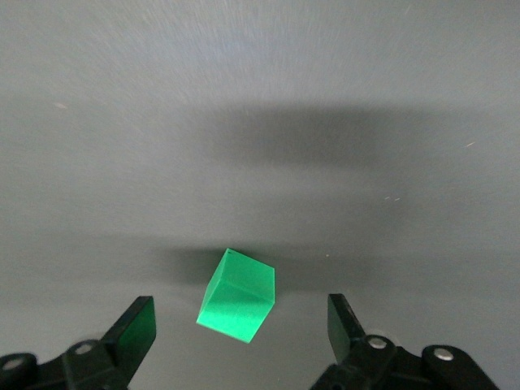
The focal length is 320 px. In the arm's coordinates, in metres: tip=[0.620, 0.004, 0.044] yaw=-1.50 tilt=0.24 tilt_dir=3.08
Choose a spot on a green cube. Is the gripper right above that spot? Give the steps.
Green cube: pixel (239, 296)
Where the gripper would land: (244, 305)
Gap right in the picture ≈ -0.003 m
Gap up in the picture ≈ 0.005 m
Picture right, in the arm's axes = (cos(yaw), sin(yaw)) = (cos(-1.50), sin(-1.50)) = (0.071, -0.997)
Picture up, in the arm's axes = (-sin(yaw), cos(yaw)) = (0.997, 0.071)
Move = gap right × picture right + gap up × picture up = -0.003 × (0.071, -0.997) + 0.005 × (0.997, 0.071) = (0.005, 0.003) m
Target = tip + move = (0.620, 0.004) + (0.005, 0.003) = (0.625, 0.007) m
Distance to move = √(0.005² + 0.003²) = 0.006 m
Lined up (within 0.02 m)? 0.006 < 0.02, so yes
